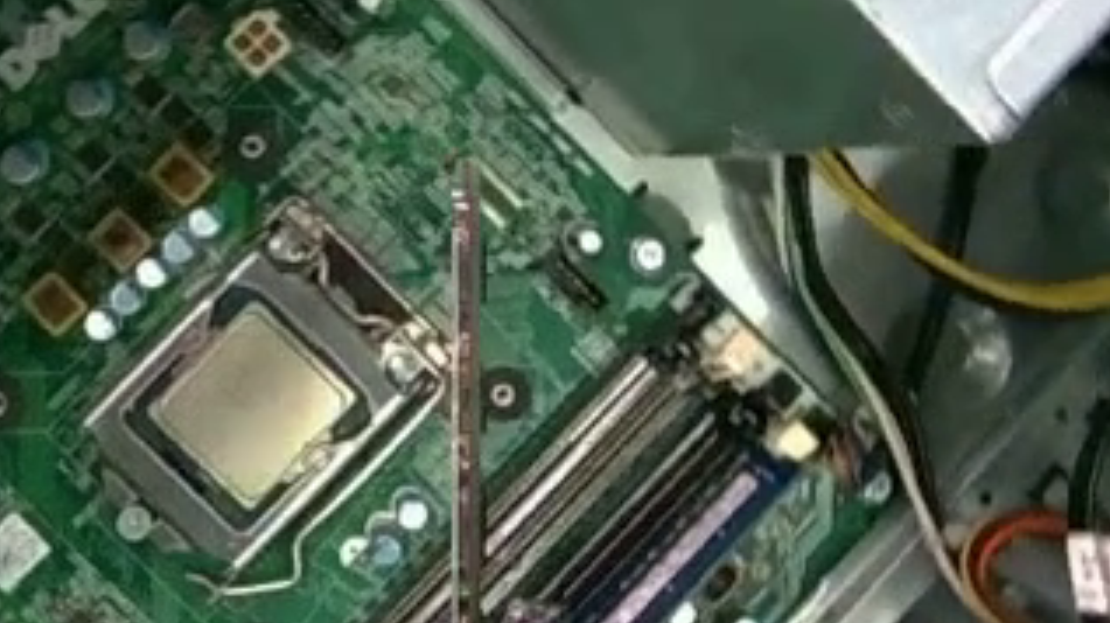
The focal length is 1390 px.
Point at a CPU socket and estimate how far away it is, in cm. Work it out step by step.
Position in the image: (281, 379)
Opposite edges: (155, 507), (380, 282)
Apparent span = √((380 - 155)² + (507 - 282)²) = 318 px
Physical span ≈ 6.6 cm
Depth = focal length × physical span / apparent span = 1390 × 6.6 / 318 = 28.8 cm
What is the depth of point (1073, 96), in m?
0.324
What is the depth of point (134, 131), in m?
0.292
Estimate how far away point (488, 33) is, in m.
0.305
